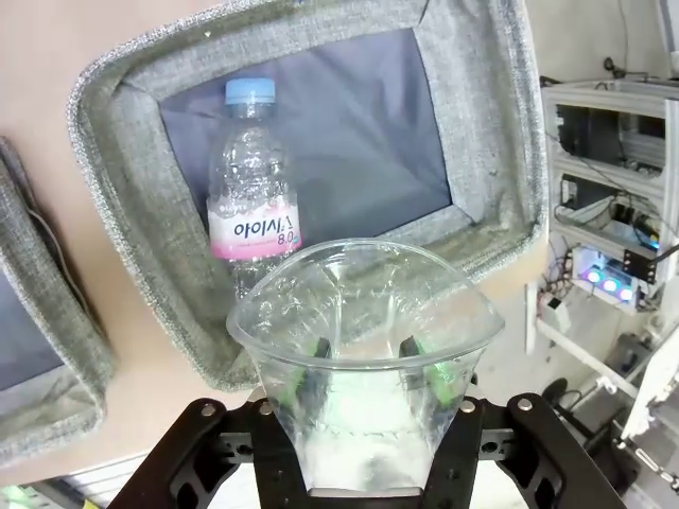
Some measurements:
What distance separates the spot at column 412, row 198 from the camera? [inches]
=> 12.6
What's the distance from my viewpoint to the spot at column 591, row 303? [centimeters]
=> 218.7
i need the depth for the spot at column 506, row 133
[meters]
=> 0.285
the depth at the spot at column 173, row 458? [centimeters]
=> 8.3
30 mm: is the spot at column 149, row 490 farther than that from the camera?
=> yes
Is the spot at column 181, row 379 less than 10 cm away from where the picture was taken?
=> no
